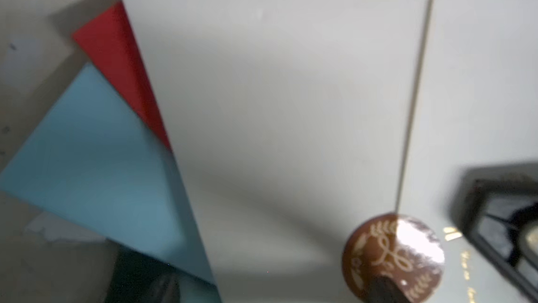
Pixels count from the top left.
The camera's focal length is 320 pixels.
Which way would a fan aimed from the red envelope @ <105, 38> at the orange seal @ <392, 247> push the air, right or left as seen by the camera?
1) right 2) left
1
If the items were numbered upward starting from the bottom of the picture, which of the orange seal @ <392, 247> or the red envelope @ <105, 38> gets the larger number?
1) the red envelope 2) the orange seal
1
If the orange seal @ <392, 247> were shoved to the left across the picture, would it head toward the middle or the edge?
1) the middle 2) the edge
1
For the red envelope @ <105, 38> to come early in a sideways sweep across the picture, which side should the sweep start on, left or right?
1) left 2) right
1
